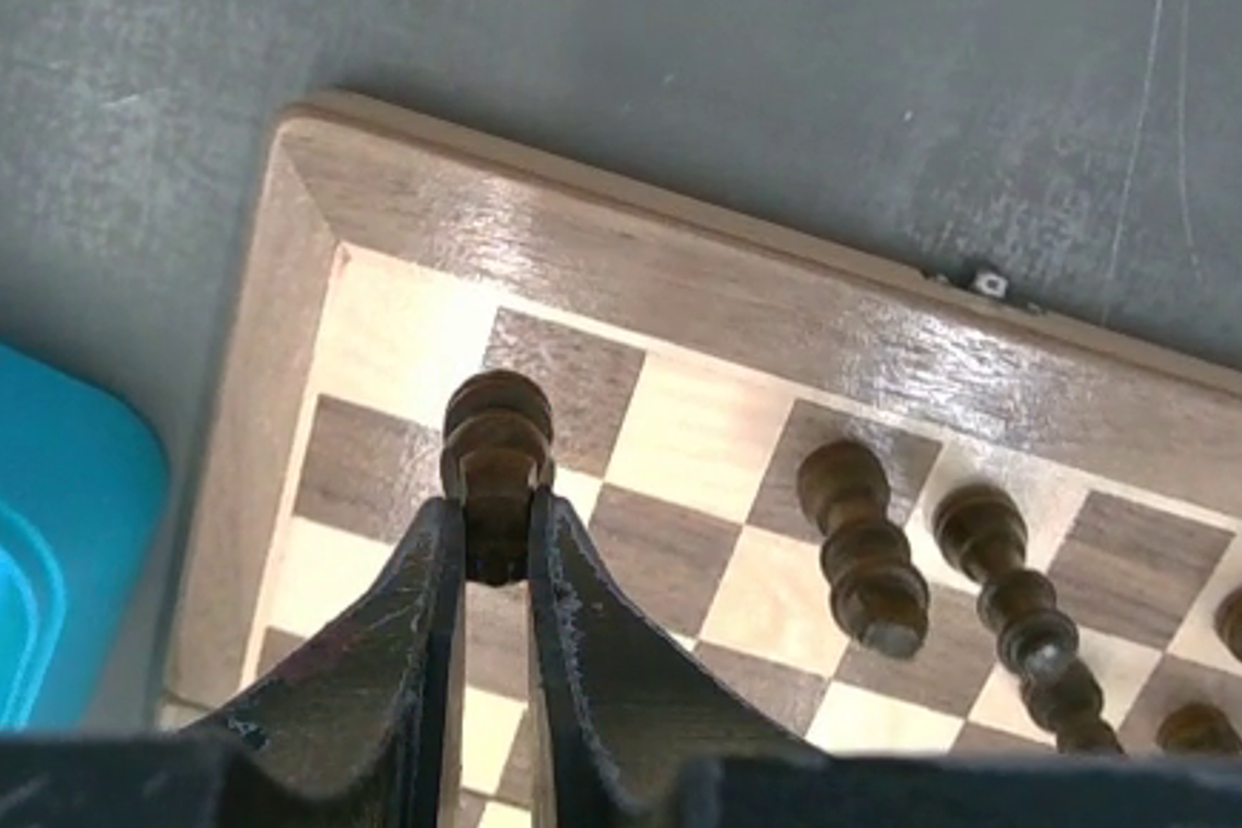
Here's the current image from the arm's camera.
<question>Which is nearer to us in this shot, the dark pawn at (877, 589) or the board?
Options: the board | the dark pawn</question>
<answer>the dark pawn</answer>
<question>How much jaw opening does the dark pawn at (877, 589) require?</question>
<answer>0.015 metres</answer>
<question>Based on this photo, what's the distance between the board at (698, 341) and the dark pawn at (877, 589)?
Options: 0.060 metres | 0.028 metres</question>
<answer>0.060 metres</answer>
